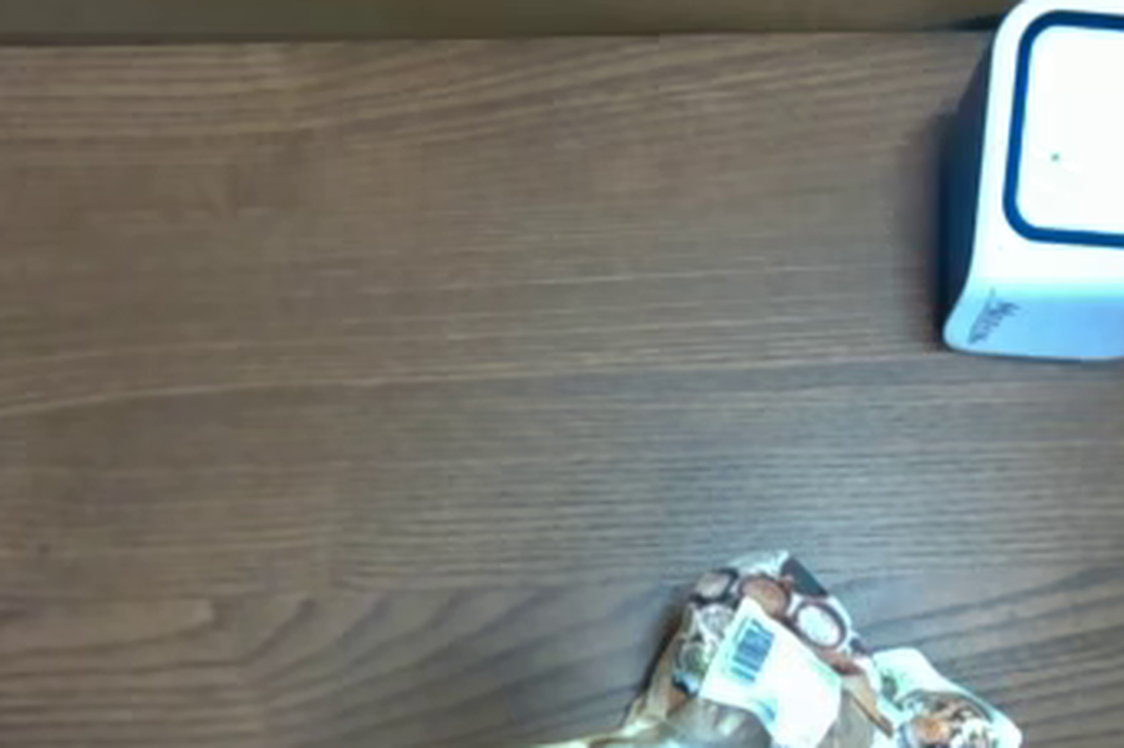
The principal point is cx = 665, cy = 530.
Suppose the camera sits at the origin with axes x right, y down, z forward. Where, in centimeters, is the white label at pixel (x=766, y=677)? 3.6, 5.2, 38.4
